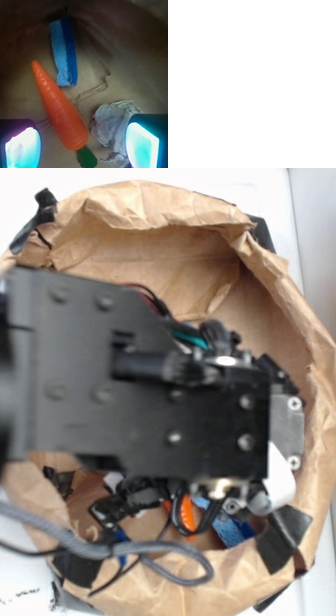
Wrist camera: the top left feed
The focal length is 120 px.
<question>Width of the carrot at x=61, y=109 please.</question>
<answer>Approximately 2.4 centimetres.</answer>
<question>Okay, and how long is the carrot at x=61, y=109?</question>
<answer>It measures roughly 9.5 centimetres.</answer>
